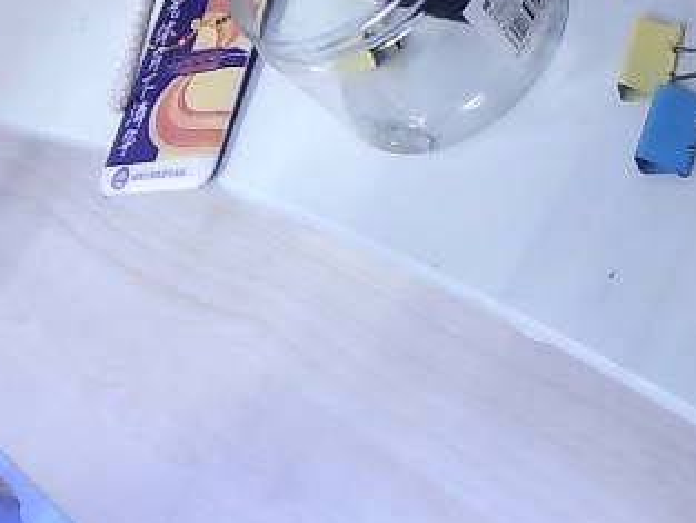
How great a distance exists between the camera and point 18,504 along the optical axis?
105.3 cm

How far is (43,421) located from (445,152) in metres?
0.27

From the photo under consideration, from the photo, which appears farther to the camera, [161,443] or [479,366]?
[161,443]

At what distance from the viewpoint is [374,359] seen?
409 millimetres

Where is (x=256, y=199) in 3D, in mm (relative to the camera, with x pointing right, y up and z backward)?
(-35, 25, -403)

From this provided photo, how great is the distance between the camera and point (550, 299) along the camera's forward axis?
299 mm

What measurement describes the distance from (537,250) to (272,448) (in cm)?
16.3

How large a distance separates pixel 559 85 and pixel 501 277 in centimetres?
7.0

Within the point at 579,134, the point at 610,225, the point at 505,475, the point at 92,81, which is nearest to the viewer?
the point at 610,225

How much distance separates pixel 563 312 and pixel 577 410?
6.4 cm

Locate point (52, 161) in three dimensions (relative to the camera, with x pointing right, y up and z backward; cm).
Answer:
(-17.1, 6.0, -61.6)

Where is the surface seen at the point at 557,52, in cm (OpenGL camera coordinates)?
(7.1, 7.2, -33.7)

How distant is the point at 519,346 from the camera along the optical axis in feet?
1.21

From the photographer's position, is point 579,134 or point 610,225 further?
point 579,134

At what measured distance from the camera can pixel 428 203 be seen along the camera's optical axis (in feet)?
1.13

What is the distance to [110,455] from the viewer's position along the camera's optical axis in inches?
18.92

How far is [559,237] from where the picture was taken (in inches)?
12.04

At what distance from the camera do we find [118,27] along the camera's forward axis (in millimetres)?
513

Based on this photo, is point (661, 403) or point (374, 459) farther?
point (374, 459)

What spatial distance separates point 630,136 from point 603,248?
0.124ft

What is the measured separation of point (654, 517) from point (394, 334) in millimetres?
131

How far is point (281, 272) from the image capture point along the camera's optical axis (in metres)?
0.46

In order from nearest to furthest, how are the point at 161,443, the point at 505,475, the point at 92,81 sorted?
the point at 505,475 → the point at 161,443 → the point at 92,81
